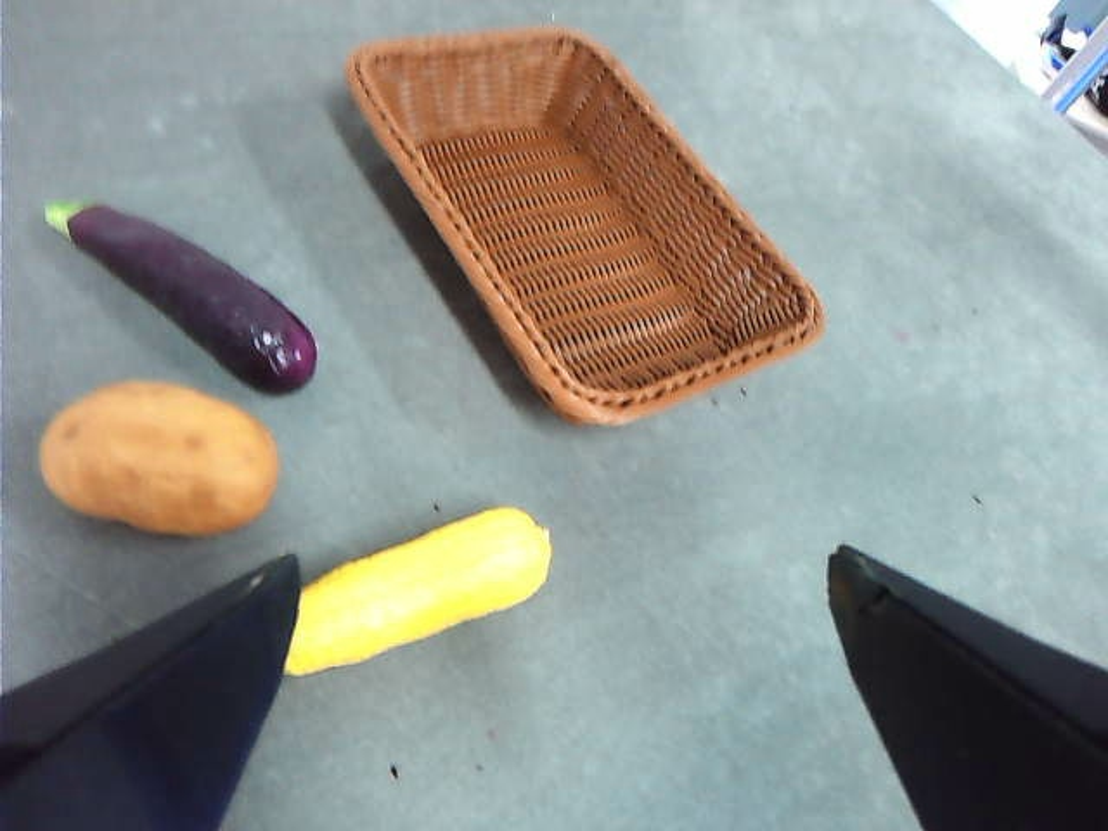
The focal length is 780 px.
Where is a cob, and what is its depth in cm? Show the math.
Location: (418, 589)
Endpoints: (396, 545), (429, 636)
Span in the image = sqrt((429 - 396)^2 + (636 - 545)^2) = 97 px
Actual span ≈ 4.2 cm
Depth = focal length * actual span / span in the image = 780 * 4.2 / 97 = 33.8 cm
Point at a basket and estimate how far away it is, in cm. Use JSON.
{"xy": [580, 217], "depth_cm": 54.3}
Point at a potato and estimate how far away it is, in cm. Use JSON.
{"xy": [158, 456], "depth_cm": 31.7}
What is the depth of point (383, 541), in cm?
38.2
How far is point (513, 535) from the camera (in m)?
0.36
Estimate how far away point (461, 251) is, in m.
0.42
